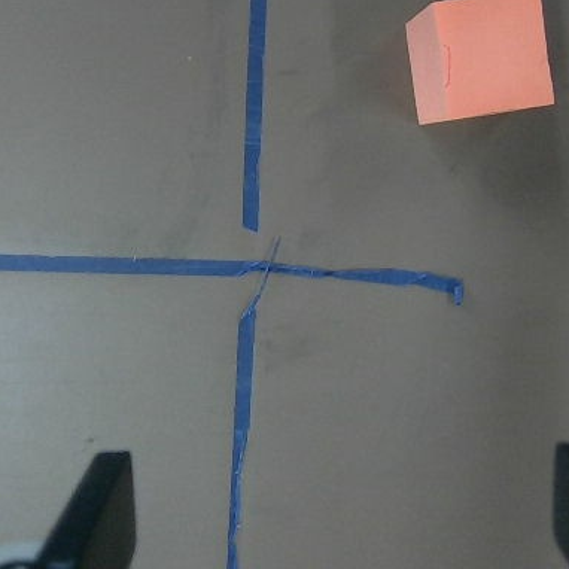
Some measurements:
How much more forward travel do the fingers need to be level with the orange block in centimetres? Answer in JSON. -> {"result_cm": 22.0}
Along the gripper frame's vertical axis, how far is the orange block from where the gripper points in centimetres? Answer in JSON. Use signs: + is up. -> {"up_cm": 12.3}
How far do the fingertips need to slide left or right to match up with the orange block in centimetres? Answer in JSON. Count right as positive. -> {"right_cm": 8.7}
